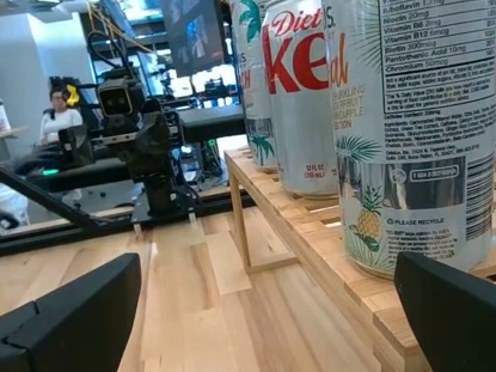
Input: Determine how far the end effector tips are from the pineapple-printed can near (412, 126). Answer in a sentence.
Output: From the end effector fingertips to the pineapple-printed can near (412, 126) it is 0.065 m.
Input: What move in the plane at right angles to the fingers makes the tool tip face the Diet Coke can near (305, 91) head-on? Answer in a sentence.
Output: The gripper is lined up with the Diet Coke can near (305, 91) once it moves 0.029 m to the right and 0.036 m up.
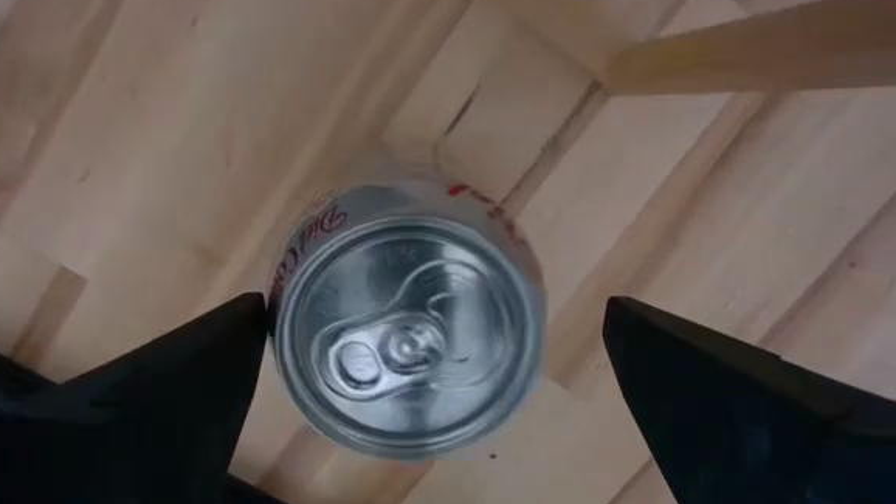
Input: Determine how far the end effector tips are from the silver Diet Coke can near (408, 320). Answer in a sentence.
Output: From the end effector fingertips to the silver Diet Coke can near (408, 320) it is 0.019 m.
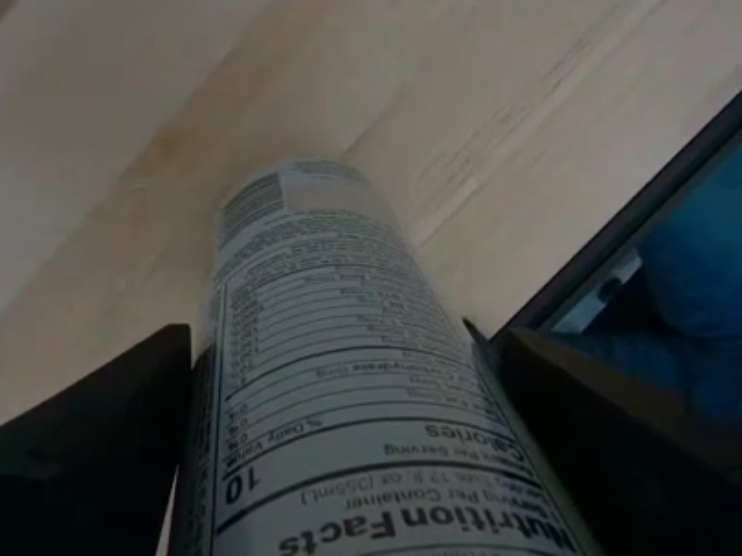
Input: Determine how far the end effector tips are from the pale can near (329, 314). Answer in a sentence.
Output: From the end effector fingertips to the pale can near (329, 314) it is 0.019 m.
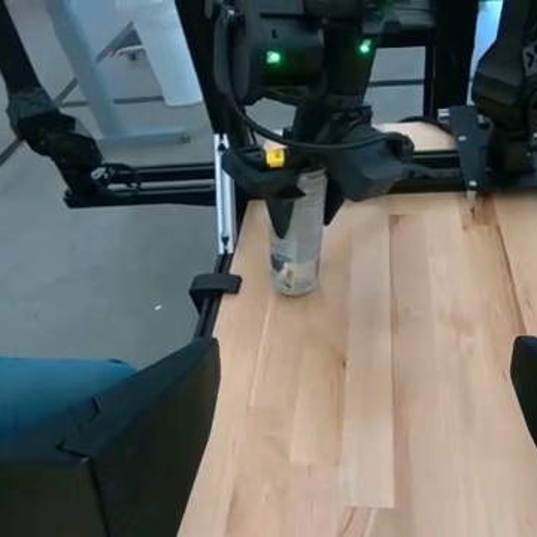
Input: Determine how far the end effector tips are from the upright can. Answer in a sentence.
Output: From the end effector fingertips to the upright can it is 0.379 m.
